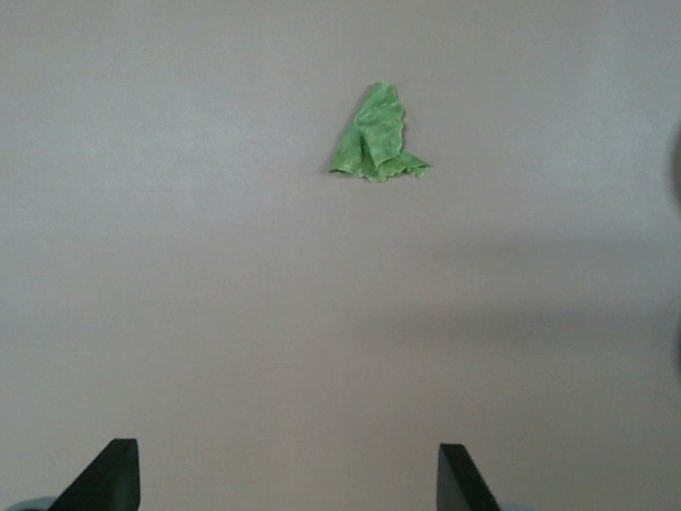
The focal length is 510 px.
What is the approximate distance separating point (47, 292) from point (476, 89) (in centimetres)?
55.3

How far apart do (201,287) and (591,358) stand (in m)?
0.467

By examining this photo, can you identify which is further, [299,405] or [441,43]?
[299,405]

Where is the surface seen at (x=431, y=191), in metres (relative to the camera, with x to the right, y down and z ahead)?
(0.103, -0.071, 0.582)

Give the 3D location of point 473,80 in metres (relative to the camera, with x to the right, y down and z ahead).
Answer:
(0.146, -0.192, 0.569)

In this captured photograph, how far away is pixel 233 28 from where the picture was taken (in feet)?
1.855

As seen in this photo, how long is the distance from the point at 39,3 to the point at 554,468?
0.808 metres

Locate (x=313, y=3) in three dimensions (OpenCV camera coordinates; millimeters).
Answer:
(-30, -275, 562)

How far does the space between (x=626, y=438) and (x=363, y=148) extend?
466 mm

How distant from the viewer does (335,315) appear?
596mm

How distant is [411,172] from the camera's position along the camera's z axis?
578mm

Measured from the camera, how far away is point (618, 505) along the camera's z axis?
617mm

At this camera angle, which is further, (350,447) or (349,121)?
(350,447)

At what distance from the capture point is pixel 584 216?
1.913 ft

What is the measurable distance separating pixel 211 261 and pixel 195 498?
0.304 meters

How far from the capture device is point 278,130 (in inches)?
22.70

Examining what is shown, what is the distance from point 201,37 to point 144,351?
37.1 centimetres

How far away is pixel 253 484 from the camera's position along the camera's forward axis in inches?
24.35

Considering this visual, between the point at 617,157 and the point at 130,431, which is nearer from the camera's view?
the point at 617,157

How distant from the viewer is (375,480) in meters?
0.616

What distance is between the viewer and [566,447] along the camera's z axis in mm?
610
